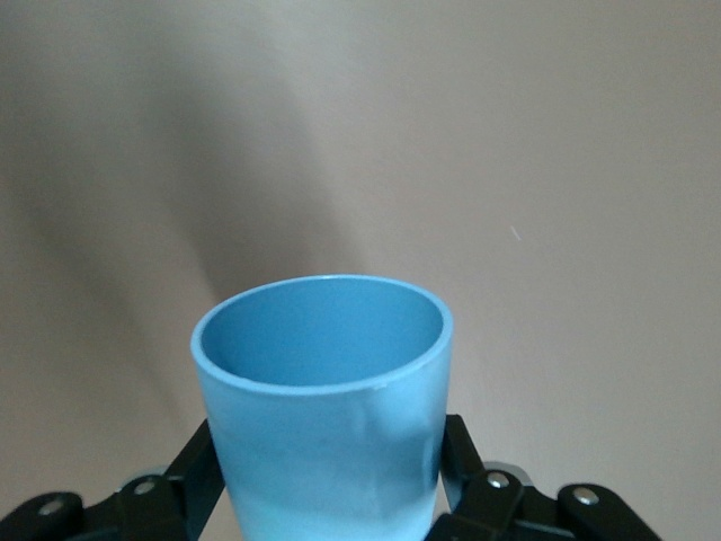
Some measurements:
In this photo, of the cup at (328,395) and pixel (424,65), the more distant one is pixel (424,65).
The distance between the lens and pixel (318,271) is 27.8 cm.
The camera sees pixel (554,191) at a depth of 29.1 cm.
